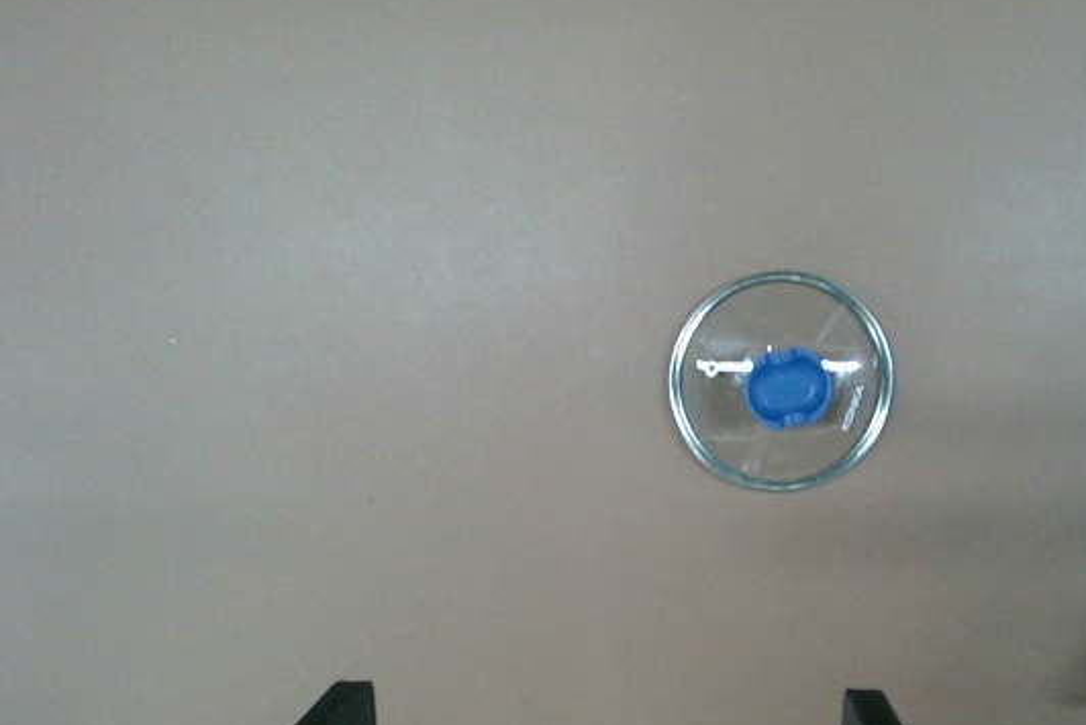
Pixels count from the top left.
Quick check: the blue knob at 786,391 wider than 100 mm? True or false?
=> false
